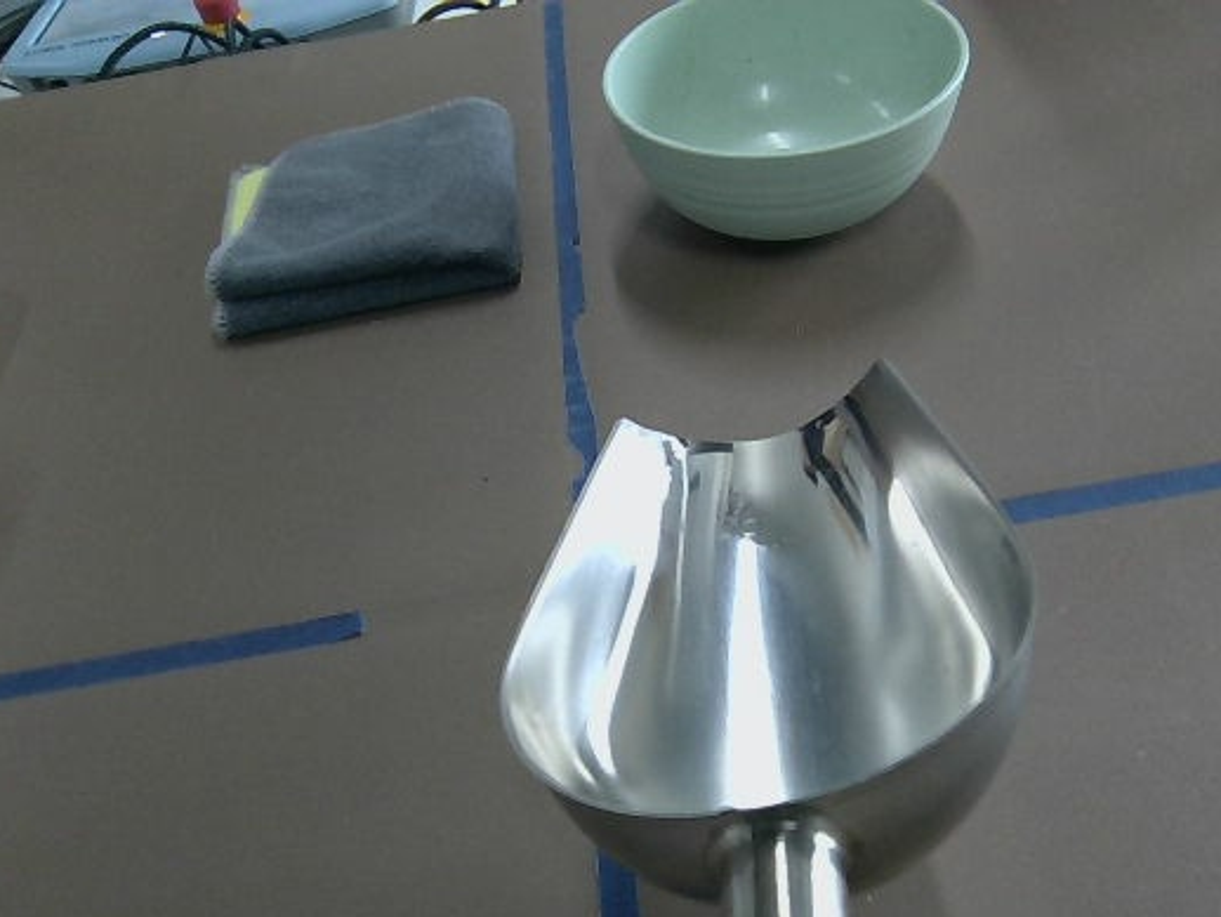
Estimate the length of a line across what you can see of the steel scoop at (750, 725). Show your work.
True size ≈ 8.3 cm
Endpoints: (517, 640), (969, 805)
Size in the image = √((969 − 517)² + (805 − 640)²) = 481 px
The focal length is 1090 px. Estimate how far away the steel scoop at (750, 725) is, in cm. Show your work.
Depth = focal length × true size / size in the image = 1090 × 8.3 / 481 = 18.8 cm
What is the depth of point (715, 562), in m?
0.225
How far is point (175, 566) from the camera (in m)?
0.358
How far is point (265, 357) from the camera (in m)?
0.421
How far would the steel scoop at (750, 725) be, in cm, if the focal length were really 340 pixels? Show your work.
Depth = focal length × true size / size in the image = 340 × 8.3 / 481 = 5.9 cm
